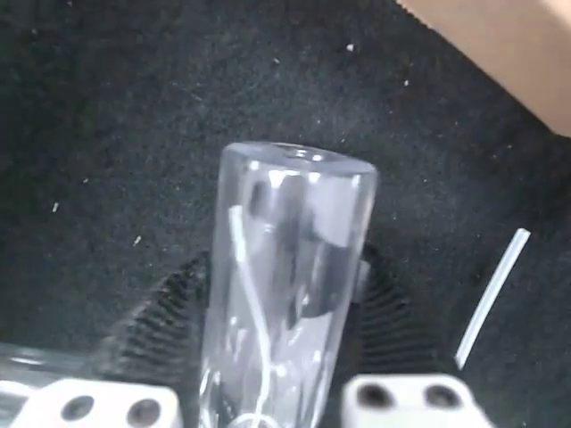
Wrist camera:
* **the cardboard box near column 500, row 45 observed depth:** 10 cm
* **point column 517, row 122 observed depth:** 13 cm
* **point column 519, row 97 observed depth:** 12 cm
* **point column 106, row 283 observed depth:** 14 cm
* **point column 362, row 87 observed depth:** 13 cm
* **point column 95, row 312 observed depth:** 15 cm
